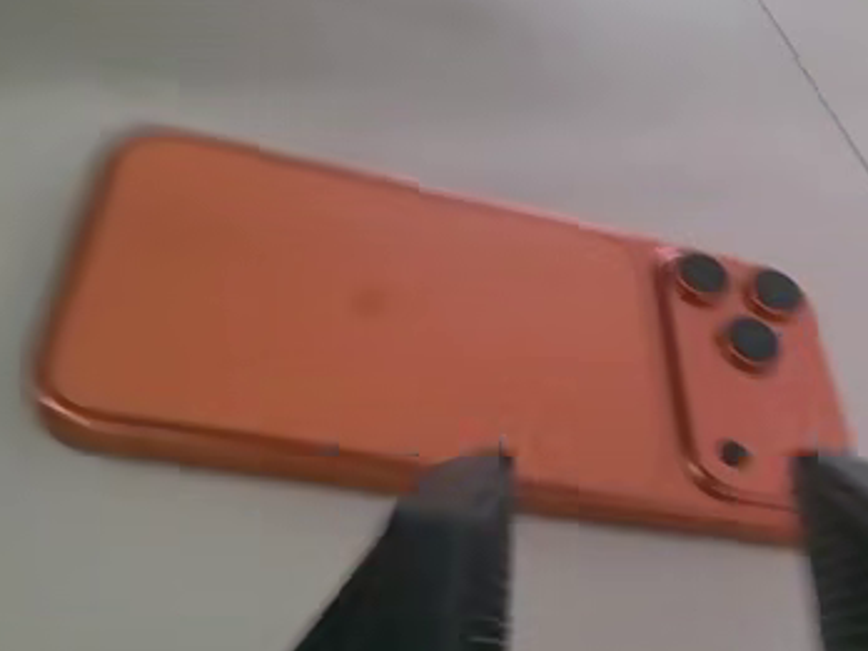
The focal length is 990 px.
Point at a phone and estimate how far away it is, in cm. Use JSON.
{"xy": [687, 390], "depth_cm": 21.1}
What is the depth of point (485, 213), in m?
0.229
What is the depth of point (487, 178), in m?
0.248
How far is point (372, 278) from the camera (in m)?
0.205
